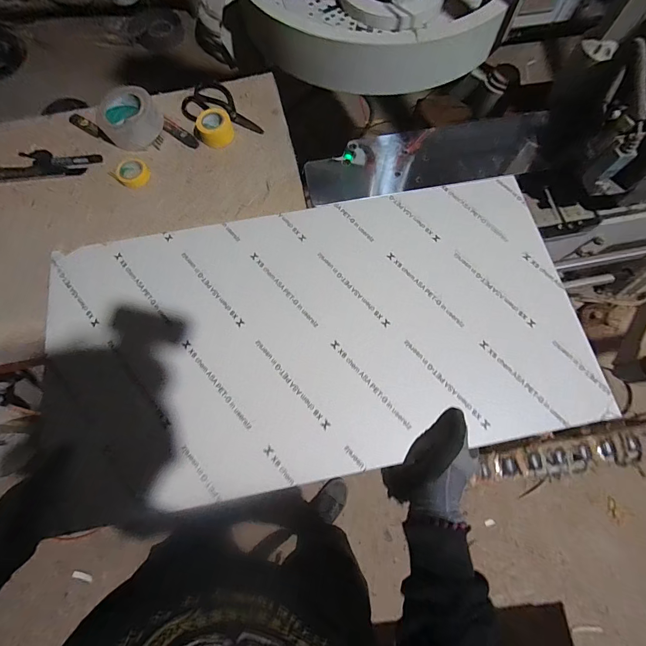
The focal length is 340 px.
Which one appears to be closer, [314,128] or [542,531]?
[542,531]

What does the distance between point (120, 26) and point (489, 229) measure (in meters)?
2.60

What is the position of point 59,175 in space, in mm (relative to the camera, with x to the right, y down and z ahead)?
(-526, -294, 673)

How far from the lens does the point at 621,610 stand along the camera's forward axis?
1297 mm

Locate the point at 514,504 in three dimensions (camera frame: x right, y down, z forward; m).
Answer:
(0.762, 0.721, 1.341)

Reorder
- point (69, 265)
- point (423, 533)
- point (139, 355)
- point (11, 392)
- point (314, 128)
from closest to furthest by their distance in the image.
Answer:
point (423, 533) → point (139, 355) → point (69, 265) → point (11, 392) → point (314, 128)

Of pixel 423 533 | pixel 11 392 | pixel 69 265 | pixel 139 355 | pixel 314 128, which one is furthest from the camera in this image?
pixel 314 128

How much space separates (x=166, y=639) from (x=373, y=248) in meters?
0.54

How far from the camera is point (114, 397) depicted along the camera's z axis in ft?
1.66

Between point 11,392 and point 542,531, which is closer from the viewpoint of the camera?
point 11,392

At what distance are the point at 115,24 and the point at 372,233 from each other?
2524 millimetres

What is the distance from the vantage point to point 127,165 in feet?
2.18

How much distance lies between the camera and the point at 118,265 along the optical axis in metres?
0.57

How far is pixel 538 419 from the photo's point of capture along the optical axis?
1.636 feet

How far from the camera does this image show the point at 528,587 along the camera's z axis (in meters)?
1.29

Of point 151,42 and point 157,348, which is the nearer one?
point 157,348

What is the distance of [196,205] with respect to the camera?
0.64 meters

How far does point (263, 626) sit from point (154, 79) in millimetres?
2711

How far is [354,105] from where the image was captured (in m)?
1.66

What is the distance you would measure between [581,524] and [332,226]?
1.61 m

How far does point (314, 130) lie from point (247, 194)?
1.29 m

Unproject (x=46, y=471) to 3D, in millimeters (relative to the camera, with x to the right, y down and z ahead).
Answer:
(-366, 197, 447)

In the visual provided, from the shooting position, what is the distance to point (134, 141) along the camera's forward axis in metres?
0.68
